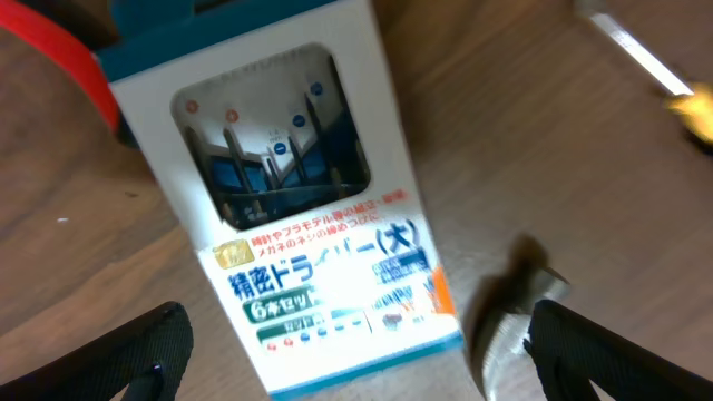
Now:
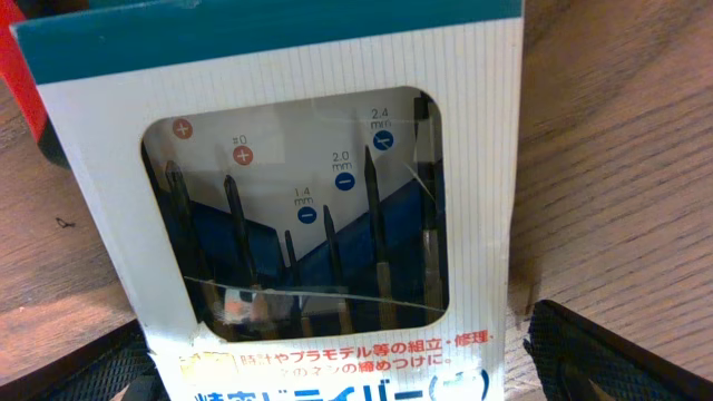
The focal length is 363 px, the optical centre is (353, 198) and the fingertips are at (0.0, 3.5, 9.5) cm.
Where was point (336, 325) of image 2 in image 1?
[307, 206]
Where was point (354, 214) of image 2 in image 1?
[309, 142]
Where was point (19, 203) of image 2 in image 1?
[100, 187]
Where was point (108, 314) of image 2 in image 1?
[167, 259]
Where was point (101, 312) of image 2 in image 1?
[163, 258]
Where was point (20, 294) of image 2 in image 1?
[109, 254]
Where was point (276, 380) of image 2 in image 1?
[277, 253]
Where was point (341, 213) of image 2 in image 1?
[300, 142]
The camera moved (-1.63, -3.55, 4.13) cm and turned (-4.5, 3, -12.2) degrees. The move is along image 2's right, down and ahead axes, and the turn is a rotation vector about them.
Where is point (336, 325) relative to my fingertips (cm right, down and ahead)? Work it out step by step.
Match in image 1: (307, 206)
Lens distortion: small
Corrected for the turn = (307, 206) rotated by (4.5, -3, 12.2) degrees = (290, 166)
Shift in y = 166 - 325 = -159 px
Pixels from centre = 166 - 198 = -32 px
Depth = (focal length * move down - pixels from centre * move ahead) / shift = (363 * (-3.55) - (-32) * 4.13) / (-159) = (-1288.65 - (-132.16)) / (-159) = -1156.49 / (-159) = 7.3 cm
Right of the camera = (x - centre x) * depth / focal length = (336 - 353) * 7.3 / 363 = -0.3 cm
Down from the camera = (y - centre y) * depth / focal length = (325 - 198) * 7.3 / 363 = 2.6 cm
From the fingertips = (right, down, depth) - fingertips = (-0.3, 2.6, 7.3) - (0.0, 3.5, 9.5) = (-0.3, -0.9, -2.2) cm
Between the fingers? maybe
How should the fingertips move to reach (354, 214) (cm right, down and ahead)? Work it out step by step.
Match in image 1: (309, 142)
Lens distortion: small
Corrected for the turn = (309, 142) rotated by (4.5, -3, 12.2) degrees = (305, 102)
Shift in y = 102 - 214 = -112 px
Pixels from centre = 102 - 198 = -96 px
Depth = (focal length * move down - pixels from centre * move ahead) / shift = (363 * (-3.55) - (-96) * 4.13) / (-112) = (-1288.65 - (-396.48)) / (-112) = -892.17 / (-112) = 8.0 cm
Right of the camera = (x - centre x) * depth / focal length = (354 - 353) * 8.0 / 363 = 0.0 cm
Down from the camera = (y - centre y) * depth / focal length = (214 - 198) * 8.0 / 363 = 0.4 cm
From the fingertips = (right, down, depth) - fingertips = (0.0, 0.4, 8.0) - (0.0, 3.5, 9.5) = (0.0, -3.1, -1.5) cm
Between the fingers? no
